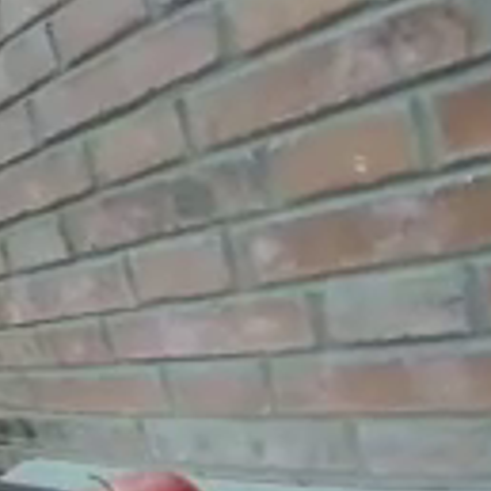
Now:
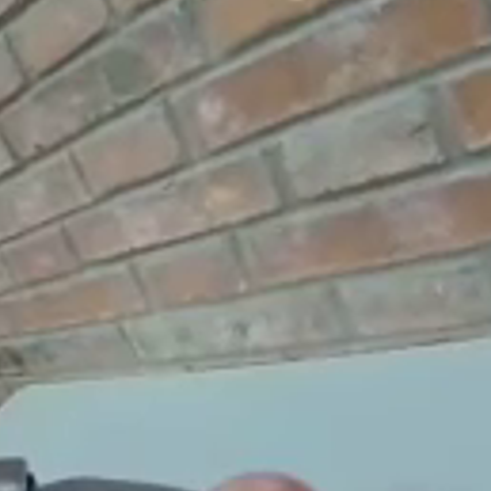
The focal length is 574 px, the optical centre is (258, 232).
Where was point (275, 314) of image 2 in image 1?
[293, 439]
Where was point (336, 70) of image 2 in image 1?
[386, 237]
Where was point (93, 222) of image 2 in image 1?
[134, 324]
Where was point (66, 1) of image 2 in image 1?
[148, 125]
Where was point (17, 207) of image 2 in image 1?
[62, 294]
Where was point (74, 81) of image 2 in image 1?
[141, 196]
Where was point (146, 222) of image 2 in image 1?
[185, 335]
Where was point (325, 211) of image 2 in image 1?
[355, 357]
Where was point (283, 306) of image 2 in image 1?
[302, 433]
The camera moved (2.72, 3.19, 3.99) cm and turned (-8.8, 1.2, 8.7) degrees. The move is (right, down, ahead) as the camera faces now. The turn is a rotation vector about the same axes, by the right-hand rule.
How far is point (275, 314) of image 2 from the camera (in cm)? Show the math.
In image 1: (293, 439)
Lens distortion: too large to triangulate
Depth ≈ 46.4 cm
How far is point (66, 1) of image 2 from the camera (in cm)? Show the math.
In image 1: (148, 125)
Lens distortion: too large to triangulate
Depth ≈ 40.9 cm
